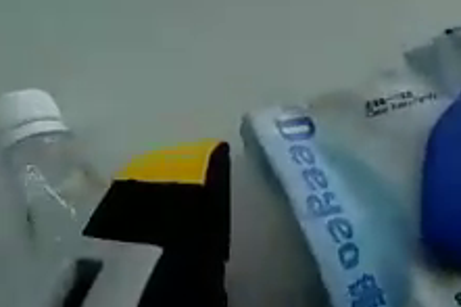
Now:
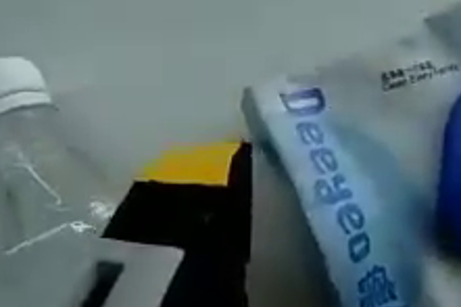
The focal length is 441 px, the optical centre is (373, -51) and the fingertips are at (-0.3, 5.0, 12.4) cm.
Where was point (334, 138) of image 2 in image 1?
[324, 160]
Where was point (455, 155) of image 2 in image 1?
[437, 173]
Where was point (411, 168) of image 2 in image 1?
[395, 185]
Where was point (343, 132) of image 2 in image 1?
[331, 154]
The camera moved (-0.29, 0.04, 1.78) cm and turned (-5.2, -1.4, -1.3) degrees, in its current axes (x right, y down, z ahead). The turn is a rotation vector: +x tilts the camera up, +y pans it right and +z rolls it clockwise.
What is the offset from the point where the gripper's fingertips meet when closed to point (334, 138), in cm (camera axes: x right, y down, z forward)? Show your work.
Same point in image 1: (324, 160)
Lens distortion: too large to triangulate
Depth ≈ 12.7 cm
Right of the camera ≈ -1.2 cm
Down from the camera ≈ 5.8 cm
Offset = (right, down, depth) − fingertips = (-1.2, 5.8, 12.7) − (-0.3, 5.0, 12.4) = (-0.9, 0.8, 0.3) cm
Between the fingers? yes
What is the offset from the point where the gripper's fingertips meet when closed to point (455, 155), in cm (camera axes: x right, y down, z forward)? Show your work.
Same point in image 1: (437, 173)
Lens distortion: too large to triangulate
Depth ≈ 13.2 cm
Right of the camera ≈ 2.7 cm
Down from the camera ≈ 6.8 cm
Offset = (right, down, depth) − fingertips = (2.7, 6.8, 13.2) − (-0.3, 5.0, 12.4) = (3.0, 1.8, 0.8) cm
Between the fingers? maybe
